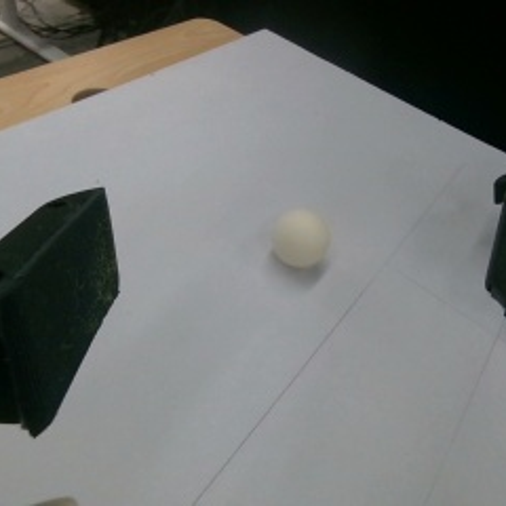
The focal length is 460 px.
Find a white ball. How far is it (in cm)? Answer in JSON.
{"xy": [300, 237], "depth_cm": 29.8}
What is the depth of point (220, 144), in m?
0.404
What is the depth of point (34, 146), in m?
0.360
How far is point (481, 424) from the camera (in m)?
0.271
